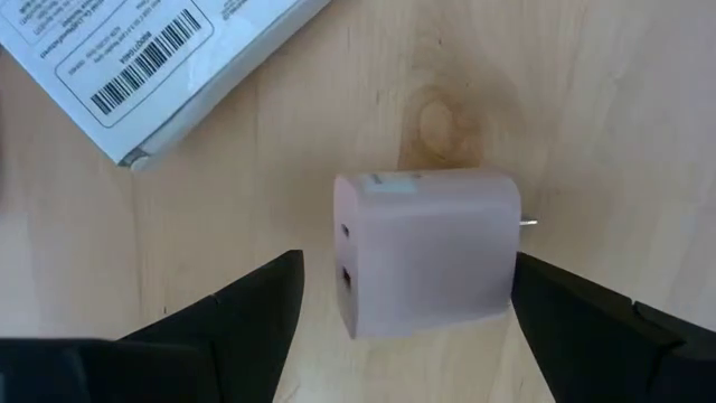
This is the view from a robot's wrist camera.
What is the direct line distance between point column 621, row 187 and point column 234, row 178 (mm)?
They're about 120mm apart.
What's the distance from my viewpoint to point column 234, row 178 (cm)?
Roughly 12.1cm from the viewpoint.
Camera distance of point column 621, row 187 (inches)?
Somewhere near 4.1in.
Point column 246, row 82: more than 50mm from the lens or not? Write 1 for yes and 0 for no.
1
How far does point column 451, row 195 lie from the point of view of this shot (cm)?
About 8.7cm from the camera.
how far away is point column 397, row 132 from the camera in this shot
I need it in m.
Close to 0.111m.
